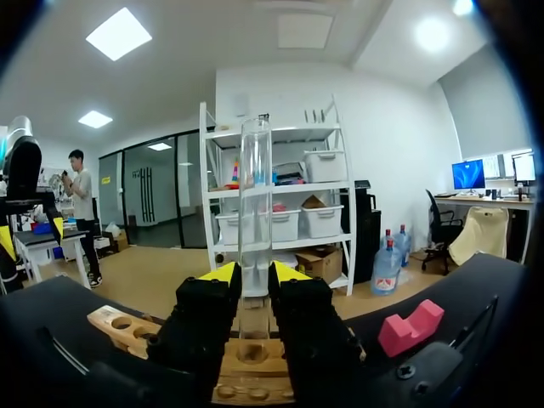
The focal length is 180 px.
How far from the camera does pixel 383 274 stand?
1.134 metres

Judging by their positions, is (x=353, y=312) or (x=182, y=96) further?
(x=182, y=96)

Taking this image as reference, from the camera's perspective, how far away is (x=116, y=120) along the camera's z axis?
2646mm

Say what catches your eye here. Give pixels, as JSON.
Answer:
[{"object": "wooden rack", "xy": [115, 325]}]

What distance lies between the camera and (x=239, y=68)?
1757 mm

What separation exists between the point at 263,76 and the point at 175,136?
7.518 feet

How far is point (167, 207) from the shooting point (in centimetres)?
328.3

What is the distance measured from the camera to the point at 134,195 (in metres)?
3.366

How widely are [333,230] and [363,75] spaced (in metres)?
1.991

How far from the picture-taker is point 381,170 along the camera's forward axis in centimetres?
168.1

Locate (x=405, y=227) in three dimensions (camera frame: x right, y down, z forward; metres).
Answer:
(1.797, 0.363, 1.662)

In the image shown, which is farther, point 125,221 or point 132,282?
point 125,221

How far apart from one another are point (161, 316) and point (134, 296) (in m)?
0.547

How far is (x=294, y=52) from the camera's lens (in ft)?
5.039

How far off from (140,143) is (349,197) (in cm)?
414.3

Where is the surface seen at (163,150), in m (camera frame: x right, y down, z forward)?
(-2.005, -0.979, 3.251)

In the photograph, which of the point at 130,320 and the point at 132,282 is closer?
the point at 130,320

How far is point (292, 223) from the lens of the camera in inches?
50.59
